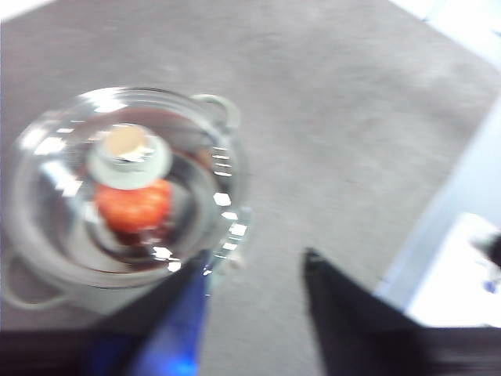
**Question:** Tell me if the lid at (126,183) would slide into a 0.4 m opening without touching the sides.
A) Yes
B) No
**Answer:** A) Yes

